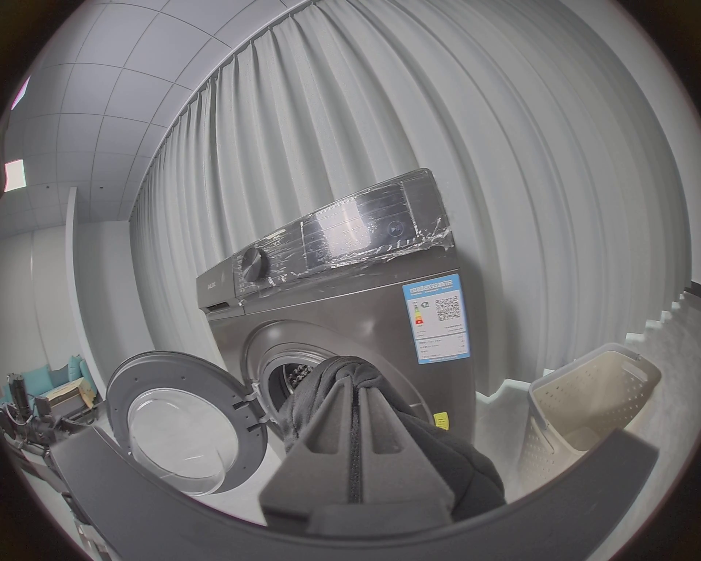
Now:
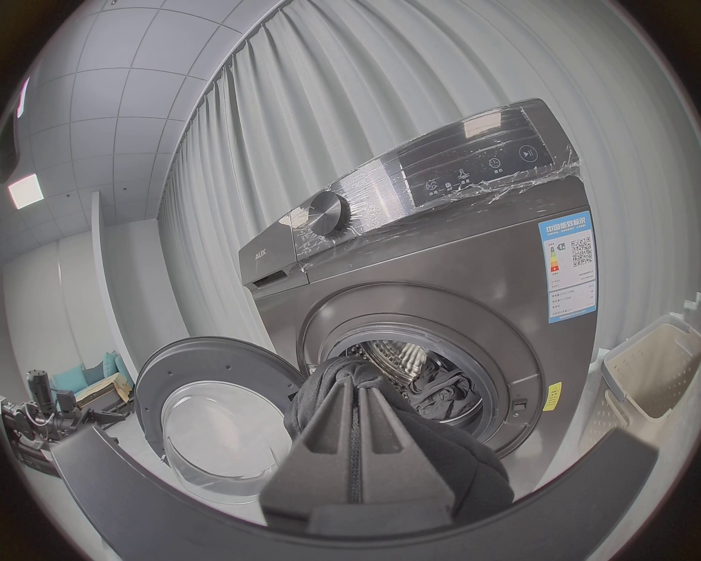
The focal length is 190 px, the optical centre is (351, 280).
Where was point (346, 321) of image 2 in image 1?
[273, 346]
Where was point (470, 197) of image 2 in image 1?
[345, 265]
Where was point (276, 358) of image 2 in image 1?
[224, 373]
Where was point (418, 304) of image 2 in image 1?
[318, 338]
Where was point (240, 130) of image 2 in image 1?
[215, 147]
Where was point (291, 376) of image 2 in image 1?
[236, 388]
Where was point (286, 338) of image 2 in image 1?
[232, 356]
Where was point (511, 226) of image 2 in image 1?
[378, 287]
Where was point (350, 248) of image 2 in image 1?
[270, 293]
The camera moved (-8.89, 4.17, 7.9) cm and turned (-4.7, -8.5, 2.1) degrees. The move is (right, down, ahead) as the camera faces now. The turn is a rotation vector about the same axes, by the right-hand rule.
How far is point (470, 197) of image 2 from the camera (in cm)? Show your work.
In image 1: (345, 265)
Lens distortion: too large to triangulate
Estimated depth ≈ 15.5 cm
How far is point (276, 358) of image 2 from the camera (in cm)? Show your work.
In image 1: (224, 373)
Lens distortion: too large to triangulate
Estimated depth ≈ 36.2 cm
